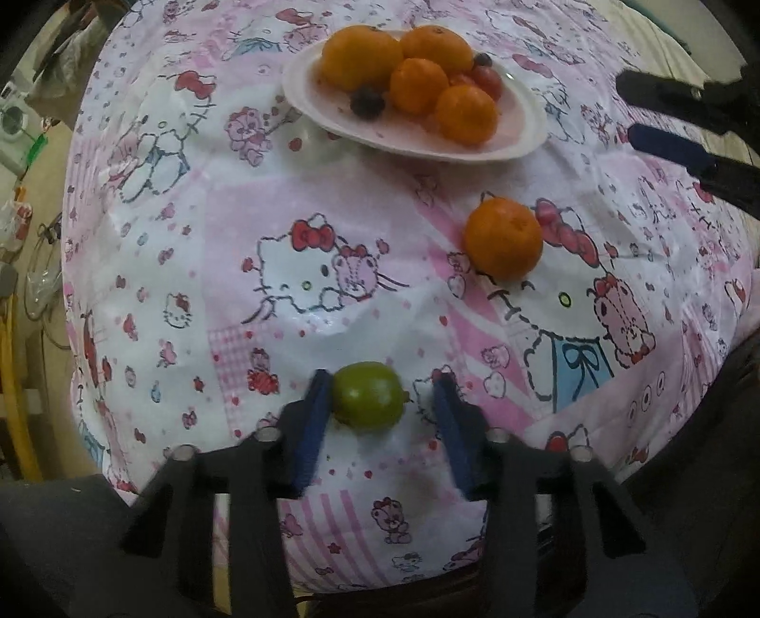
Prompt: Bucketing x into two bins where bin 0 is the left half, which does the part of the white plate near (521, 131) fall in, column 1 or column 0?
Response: column 1

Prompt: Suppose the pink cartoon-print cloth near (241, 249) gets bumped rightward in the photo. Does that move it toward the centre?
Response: yes

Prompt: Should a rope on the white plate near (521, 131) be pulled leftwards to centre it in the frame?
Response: yes

